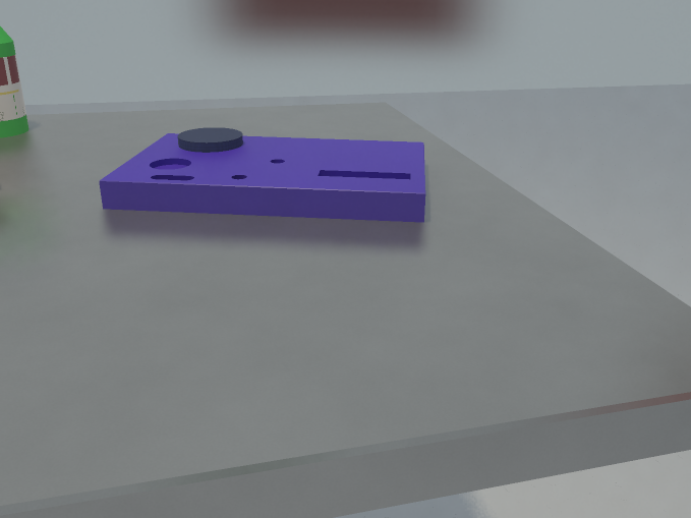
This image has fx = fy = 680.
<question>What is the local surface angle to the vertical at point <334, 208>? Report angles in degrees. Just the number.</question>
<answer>0</answer>
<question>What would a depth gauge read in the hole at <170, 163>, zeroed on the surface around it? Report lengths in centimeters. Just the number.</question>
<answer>0.5</answer>
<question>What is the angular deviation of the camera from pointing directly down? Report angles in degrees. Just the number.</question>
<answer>66</answer>
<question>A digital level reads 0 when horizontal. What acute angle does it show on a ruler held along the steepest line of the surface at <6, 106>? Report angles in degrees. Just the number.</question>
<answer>90</answer>
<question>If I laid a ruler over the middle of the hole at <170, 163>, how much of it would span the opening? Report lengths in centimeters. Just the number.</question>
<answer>2.9</answer>
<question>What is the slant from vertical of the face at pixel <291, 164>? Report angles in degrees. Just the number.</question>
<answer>90</answer>
